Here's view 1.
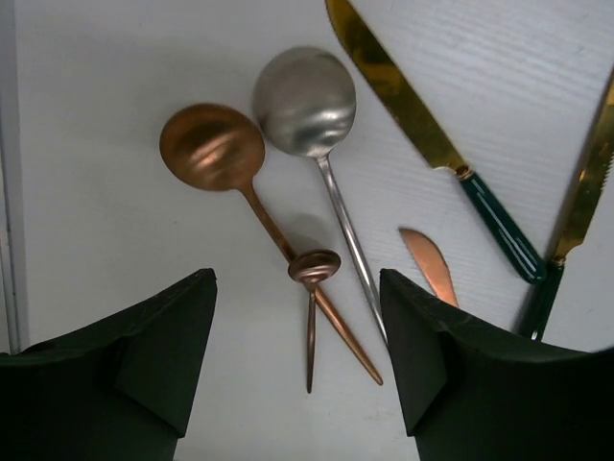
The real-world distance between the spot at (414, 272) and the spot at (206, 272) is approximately 13 centimetres.
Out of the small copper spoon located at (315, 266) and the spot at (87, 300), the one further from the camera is the spot at (87, 300).
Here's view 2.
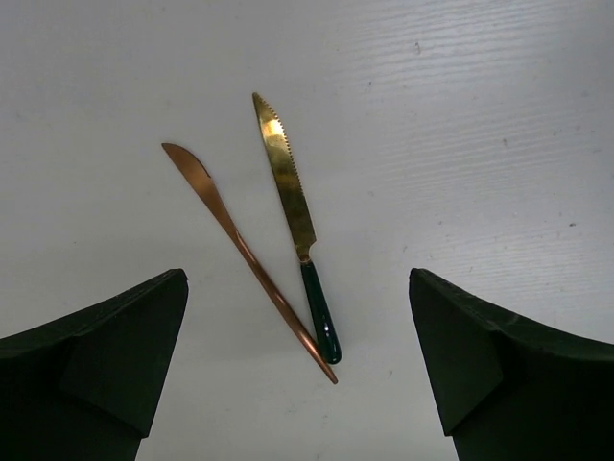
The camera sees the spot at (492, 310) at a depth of 10 centimetres.
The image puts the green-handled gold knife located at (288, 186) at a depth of 25 centimetres.
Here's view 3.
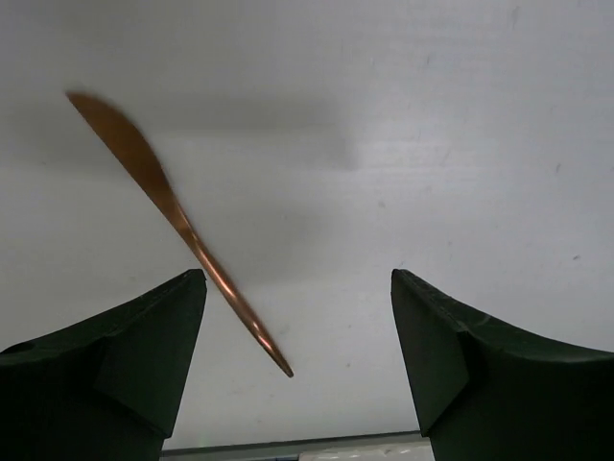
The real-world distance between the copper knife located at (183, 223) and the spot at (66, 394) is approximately 13 centimetres.
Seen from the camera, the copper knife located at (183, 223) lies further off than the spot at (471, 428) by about 11 centimetres.
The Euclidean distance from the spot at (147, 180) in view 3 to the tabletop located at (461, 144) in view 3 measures 15 centimetres.
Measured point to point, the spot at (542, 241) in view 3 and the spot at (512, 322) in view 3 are 7 centimetres apart.
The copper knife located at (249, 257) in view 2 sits 27 centimetres from the camera.
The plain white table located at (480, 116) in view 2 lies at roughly 23 centimetres from the camera.
